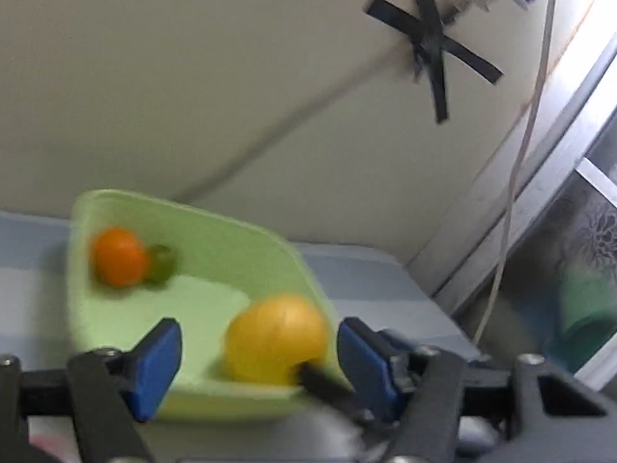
Compare the depth of the light green tray seen at <230, 262> and the small orange fruit seen at <120, 259>. Which is farther?
[A] the light green tray [B] the small orange fruit
Answer:
[A] the light green tray
For a two-finger grasp, how wide is the small orange fruit seen at <120, 259>?
[A] 6.7 centimetres [B] 3.8 centimetres [C] 11.7 centimetres
Answer:
[B] 3.8 centimetres
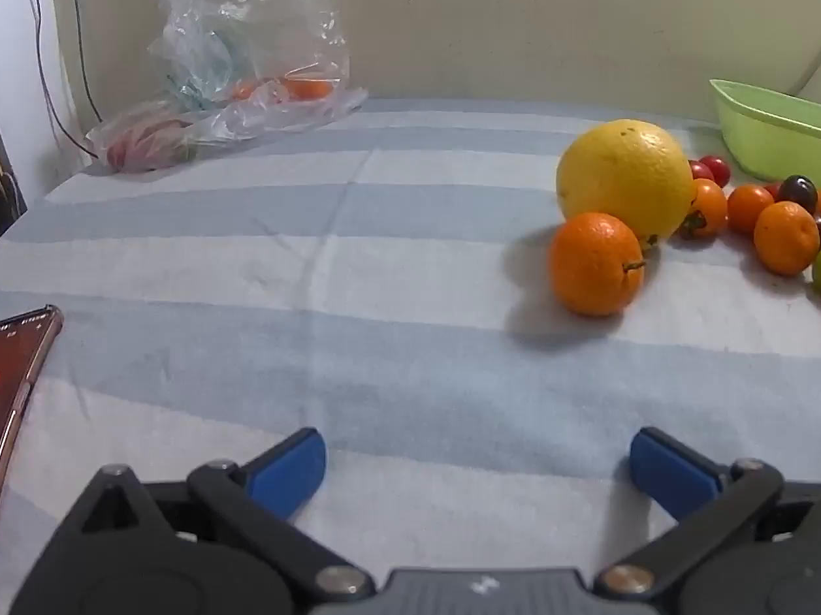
Compare the depth of the striped cloth seen at <351, 277> and the small orange fruit seen at <594, 254>. Which is farther?
[A] the small orange fruit [B] the striped cloth
Answer:
[B] the striped cloth
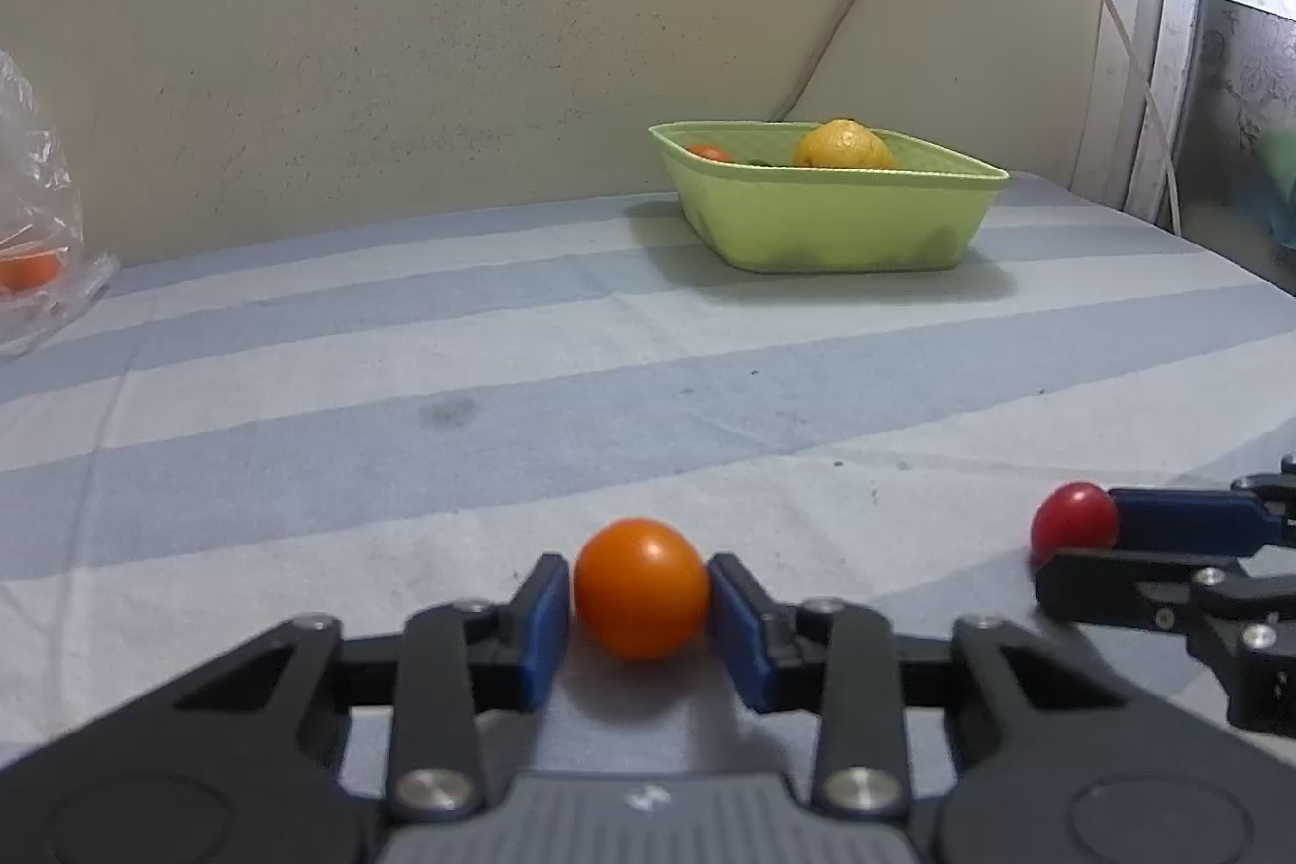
Compare the depth of the light green basket seen at <768, 211> and the small orange fruit seen at <639, 581>. Which is farther?
[A] the light green basket [B] the small orange fruit
Answer:
[A] the light green basket
